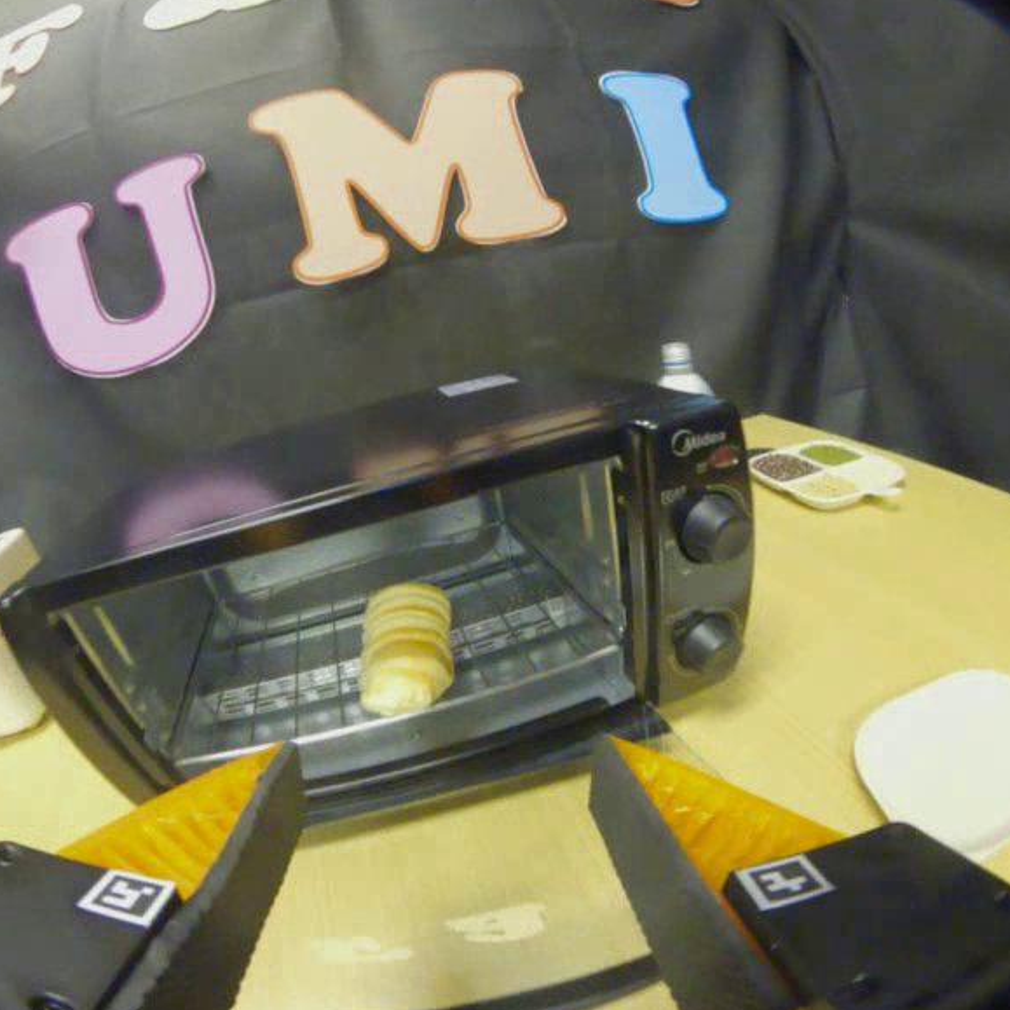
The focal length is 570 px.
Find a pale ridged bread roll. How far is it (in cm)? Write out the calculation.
Pixel: (409, 672)
Edges: (363, 648), (449, 648)
Span in the image = 449 − 363 = 86 px
Real span ≈ 4.0 cm
Distance = focal length × real span / span in the image = 570 × 4.0 / 86 = 26.5 cm
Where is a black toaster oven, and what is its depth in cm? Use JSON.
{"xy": [532, 475], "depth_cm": 20.5}
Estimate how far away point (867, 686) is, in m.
0.266
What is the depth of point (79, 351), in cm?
59.8
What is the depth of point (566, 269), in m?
0.657
